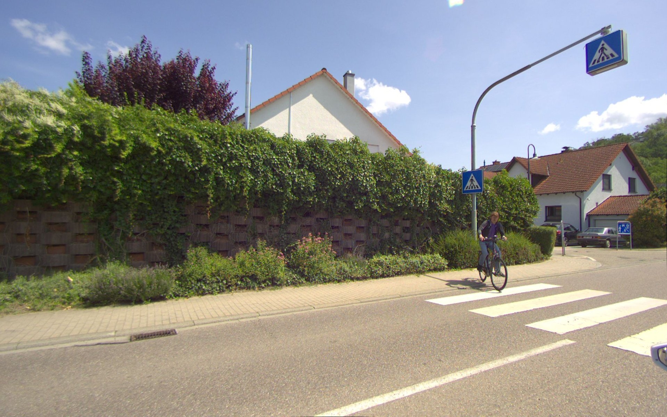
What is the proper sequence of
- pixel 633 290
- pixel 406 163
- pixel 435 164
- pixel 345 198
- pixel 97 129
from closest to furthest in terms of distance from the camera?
pixel 97 129
pixel 633 290
pixel 345 198
pixel 406 163
pixel 435 164

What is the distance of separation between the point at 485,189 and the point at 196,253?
33.4 feet

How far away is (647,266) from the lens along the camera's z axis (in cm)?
1096

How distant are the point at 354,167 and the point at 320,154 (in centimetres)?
103

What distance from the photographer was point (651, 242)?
21314 mm

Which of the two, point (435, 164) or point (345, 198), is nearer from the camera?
point (345, 198)

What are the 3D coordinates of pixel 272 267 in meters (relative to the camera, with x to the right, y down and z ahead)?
(-1.43, 1.20, 7.64)

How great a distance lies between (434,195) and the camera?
437 inches

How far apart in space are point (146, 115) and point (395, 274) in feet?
22.3

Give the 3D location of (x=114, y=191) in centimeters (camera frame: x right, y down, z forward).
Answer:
(-437, -36, 676)

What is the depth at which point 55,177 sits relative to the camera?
6.25m

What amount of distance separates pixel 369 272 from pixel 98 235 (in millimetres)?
6061

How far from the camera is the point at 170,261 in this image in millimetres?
7557

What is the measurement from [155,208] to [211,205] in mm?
1155

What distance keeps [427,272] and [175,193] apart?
6620 millimetres

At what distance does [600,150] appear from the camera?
3013 centimetres

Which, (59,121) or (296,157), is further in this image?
(296,157)

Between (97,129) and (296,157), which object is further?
(296,157)

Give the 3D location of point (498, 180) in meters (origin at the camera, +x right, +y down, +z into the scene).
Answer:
(6.23, -1.14, 13.12)

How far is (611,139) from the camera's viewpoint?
30.6 metres

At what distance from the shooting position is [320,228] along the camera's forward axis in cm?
954

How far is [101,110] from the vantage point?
654 centimetres

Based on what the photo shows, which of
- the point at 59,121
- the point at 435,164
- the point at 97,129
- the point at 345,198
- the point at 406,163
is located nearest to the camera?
the point at 59,121
